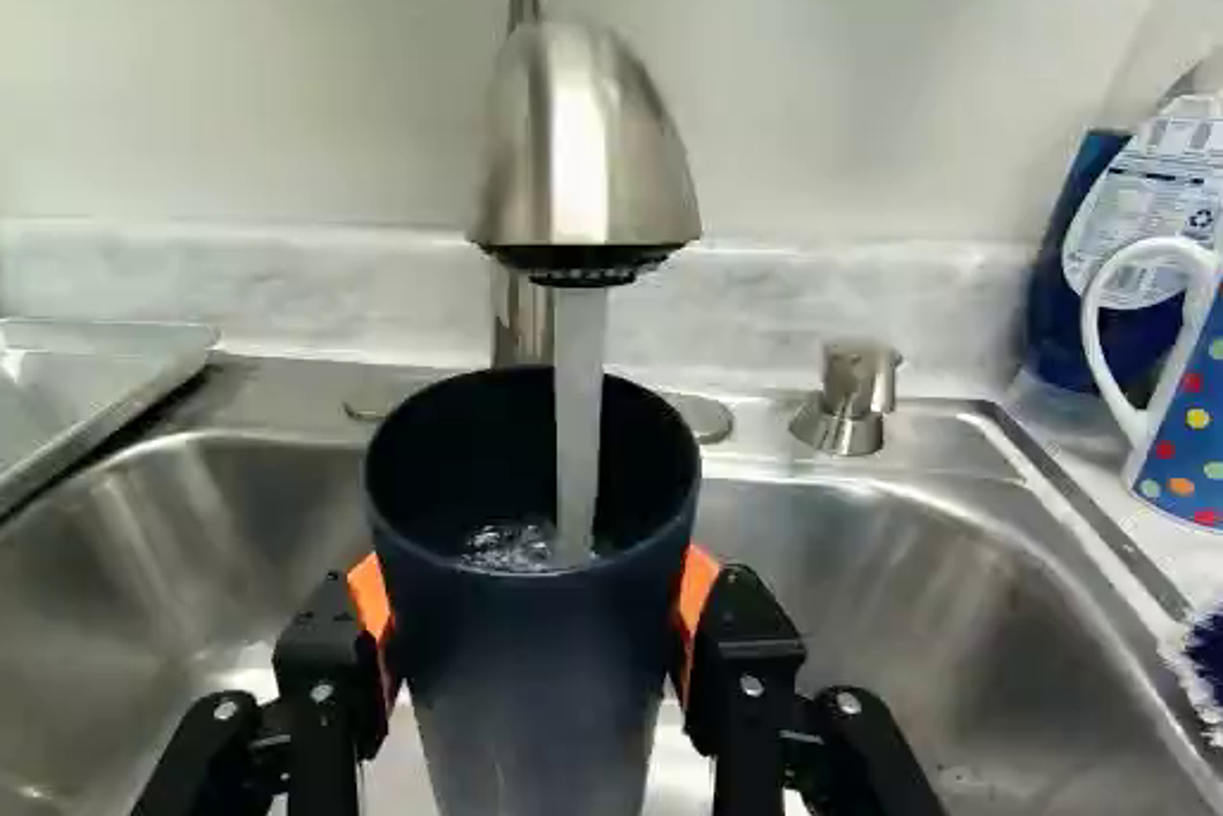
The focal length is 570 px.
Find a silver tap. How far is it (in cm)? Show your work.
Position in the image: (838, 422)
Endpoints: (831, 451), (867, 340)
Apparent size = sqrt((867 - 831)^2 + (451 - 340)^2) = 117 px
Physical size ≈ 6.7 cm
Distance from the camera = focal length * physical size / apparent size = 570 * 6.7 / 117 = 32.6 cm
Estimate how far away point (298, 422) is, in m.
0.38
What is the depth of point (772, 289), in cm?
39.8
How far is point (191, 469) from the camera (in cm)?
37.5
